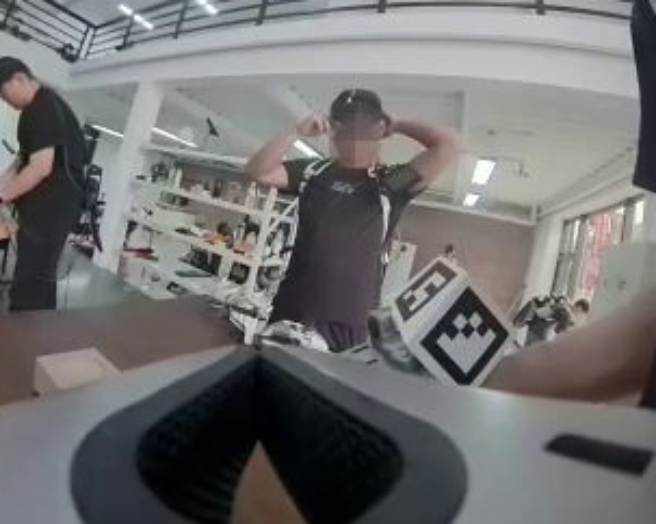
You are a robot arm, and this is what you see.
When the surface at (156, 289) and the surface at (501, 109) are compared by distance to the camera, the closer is the surface at (501, 109).
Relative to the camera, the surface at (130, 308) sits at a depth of 0.91 m.
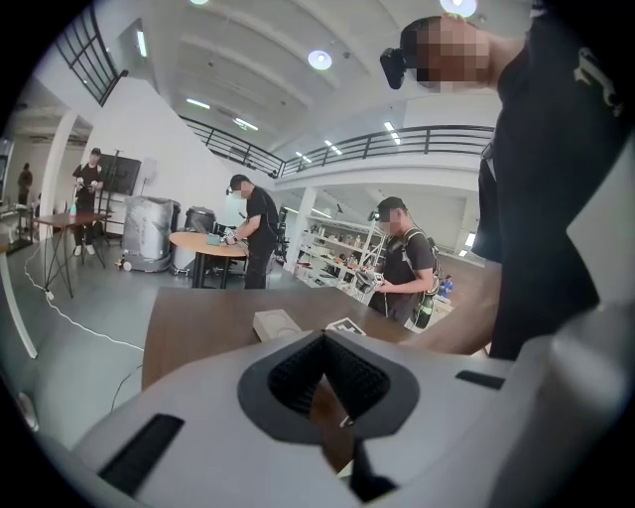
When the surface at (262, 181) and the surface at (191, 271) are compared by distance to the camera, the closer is the surface at (191, 271).
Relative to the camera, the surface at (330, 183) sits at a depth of 3.03 m.
